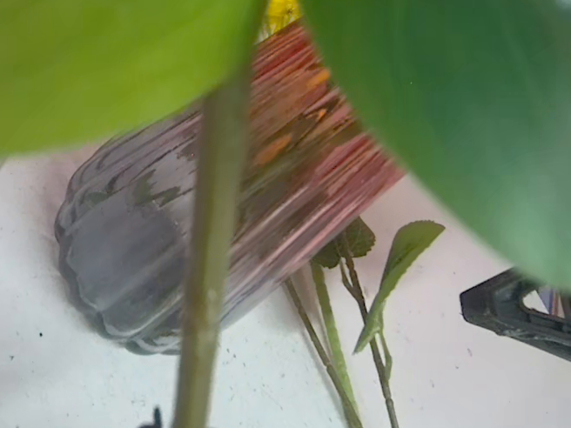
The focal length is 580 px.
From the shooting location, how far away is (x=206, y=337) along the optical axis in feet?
0.276

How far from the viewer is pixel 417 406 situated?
0.440 m

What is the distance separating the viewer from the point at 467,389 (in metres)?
0.502

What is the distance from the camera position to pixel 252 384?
33.4 centimetres

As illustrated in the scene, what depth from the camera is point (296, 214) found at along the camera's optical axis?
224mm

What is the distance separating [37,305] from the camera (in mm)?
254

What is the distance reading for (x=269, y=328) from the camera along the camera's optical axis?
1.189 ft

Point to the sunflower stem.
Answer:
(216,207)

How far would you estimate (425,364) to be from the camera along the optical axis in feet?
1.539

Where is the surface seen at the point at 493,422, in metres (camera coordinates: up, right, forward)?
(-0.143, 0.150, 0.508)
